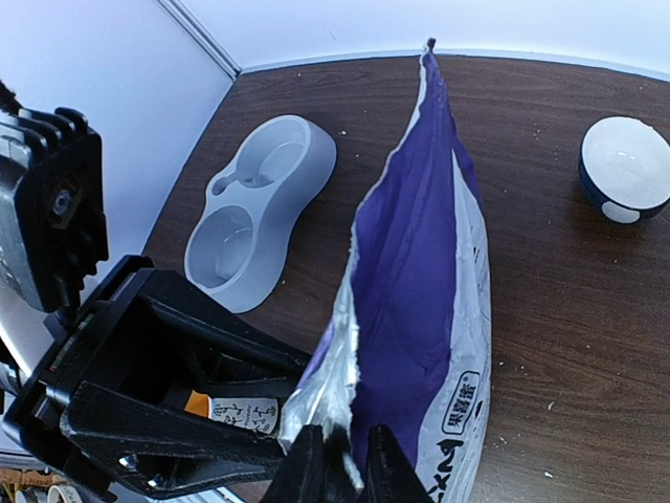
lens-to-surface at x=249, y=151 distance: 53.1 centimetres
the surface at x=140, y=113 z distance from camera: 61.4 centimetres
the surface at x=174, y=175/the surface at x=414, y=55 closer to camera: the surface at x=414, y=55
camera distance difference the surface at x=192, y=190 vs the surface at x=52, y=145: 56.6 centimetres
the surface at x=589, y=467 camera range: 23.2 centimetres
